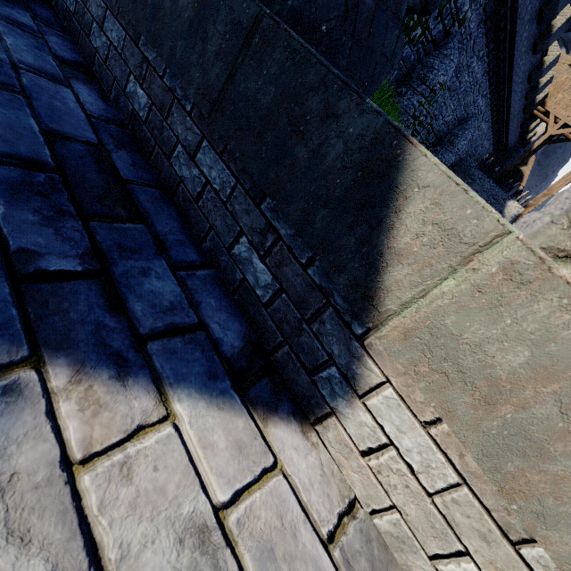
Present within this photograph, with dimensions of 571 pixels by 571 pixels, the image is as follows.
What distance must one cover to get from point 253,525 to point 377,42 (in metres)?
2.81

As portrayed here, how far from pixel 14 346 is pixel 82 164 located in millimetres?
1098

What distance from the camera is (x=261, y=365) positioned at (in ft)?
4.45

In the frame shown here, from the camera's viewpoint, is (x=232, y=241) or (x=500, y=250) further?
(x=232, y=241)

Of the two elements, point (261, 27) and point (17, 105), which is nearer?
point (261, 27)

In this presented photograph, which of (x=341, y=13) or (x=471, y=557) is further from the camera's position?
(x=341, y=13)

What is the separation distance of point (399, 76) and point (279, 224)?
17.0 meters

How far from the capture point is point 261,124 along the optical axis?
50.8 inches

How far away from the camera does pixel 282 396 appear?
1.30m

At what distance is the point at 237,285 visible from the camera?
149cm

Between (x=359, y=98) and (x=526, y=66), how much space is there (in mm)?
28466

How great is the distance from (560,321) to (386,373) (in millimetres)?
520

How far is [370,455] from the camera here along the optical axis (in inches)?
44.5

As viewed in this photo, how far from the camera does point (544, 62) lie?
2008 centimetres

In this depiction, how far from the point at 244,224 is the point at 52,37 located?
240cm

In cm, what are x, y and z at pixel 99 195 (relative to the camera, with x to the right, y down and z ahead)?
(-93, -45, 143)

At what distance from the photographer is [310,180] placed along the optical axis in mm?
1169

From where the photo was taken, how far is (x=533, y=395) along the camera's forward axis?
2.64ft

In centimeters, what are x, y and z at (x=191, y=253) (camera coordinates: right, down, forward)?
(-50, -17, 152)

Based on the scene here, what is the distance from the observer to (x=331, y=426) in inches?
48.3

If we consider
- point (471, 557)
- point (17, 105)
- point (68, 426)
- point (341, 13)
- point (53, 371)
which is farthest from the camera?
point (341, 13)

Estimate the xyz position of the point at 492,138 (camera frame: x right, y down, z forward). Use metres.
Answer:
(20.82, -14.73, 28.66)

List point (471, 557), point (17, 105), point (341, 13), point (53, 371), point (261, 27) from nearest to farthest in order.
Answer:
1. point (53, 371)
2. point (471, 557)
3. point (261, 27)
4. point (17, 105)
5. point (341, 13)
